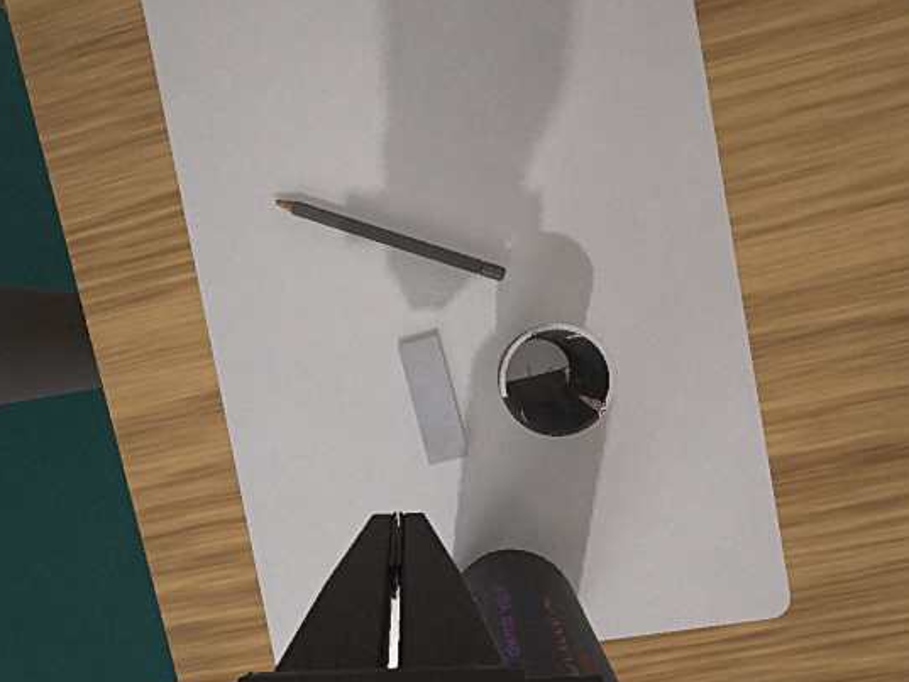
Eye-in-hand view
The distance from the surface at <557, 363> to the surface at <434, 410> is 2.6 in.
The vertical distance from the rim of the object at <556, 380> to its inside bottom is 1.5 in.
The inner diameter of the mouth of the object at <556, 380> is 1.6 in.
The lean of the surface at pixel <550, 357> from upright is 89°.
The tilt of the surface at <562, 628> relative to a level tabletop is 90°.
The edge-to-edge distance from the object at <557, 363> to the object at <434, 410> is 1.0 in.
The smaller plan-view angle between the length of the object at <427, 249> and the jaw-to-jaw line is 21°.
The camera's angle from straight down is 2°.
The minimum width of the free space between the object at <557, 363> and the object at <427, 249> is 1.2 in.
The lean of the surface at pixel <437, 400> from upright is 90°.
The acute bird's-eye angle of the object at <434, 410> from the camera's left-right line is 75°.
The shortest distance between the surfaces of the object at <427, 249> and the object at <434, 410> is 1.4 in.
